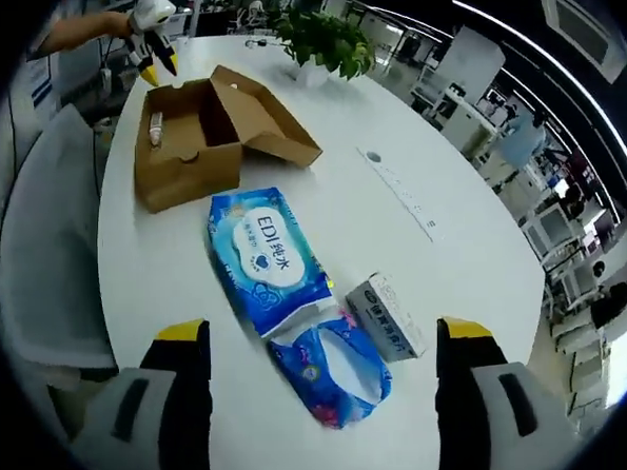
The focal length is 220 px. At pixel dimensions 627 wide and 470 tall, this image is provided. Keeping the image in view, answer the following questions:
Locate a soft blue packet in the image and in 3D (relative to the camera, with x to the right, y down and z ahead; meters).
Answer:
(332, 369), at (0.017, 0.132, 0.188)

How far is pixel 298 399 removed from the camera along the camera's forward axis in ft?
0.684

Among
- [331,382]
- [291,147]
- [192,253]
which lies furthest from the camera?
[291,147]

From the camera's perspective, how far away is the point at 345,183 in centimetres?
42.3

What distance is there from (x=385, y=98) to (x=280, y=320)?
1006 millimetres

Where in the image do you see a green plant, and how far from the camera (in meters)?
[324,35], 0.487 meters

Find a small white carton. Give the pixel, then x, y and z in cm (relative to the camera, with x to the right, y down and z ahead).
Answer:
(387, 316), at (8.4, 9.6, 23.6)

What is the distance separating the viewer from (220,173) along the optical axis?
0.299m

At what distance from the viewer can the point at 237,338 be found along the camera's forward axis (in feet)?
0.761

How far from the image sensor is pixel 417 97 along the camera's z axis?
2552mm

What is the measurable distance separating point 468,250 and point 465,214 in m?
0.130

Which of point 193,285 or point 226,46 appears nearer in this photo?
point 193,285

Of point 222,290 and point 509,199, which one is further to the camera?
point 509,199

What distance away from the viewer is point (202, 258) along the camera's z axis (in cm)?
27.1

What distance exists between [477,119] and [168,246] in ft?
10.518

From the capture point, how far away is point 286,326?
21.9 centimetres

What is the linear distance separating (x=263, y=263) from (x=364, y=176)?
304mm

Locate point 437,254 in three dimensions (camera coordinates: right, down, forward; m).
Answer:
(0.245, 0.041, 0.391)

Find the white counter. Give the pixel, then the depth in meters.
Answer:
(458, 251), 0.415 meters

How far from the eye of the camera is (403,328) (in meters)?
0.224

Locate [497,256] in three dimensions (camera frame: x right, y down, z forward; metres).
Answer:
(0.507, 0.067, 0.457)
